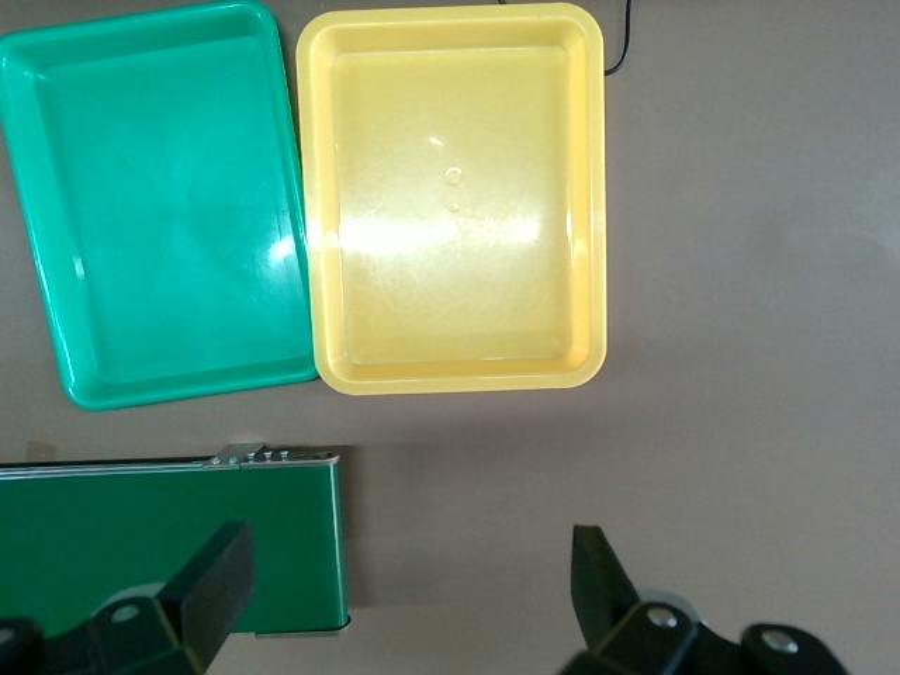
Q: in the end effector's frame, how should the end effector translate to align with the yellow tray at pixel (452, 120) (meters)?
Right: 0.013 meters, up: 0.221 meters.

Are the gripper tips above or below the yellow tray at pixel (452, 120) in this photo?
Below.

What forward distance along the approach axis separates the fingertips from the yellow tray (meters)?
0.361 meters.

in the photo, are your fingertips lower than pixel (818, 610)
No.

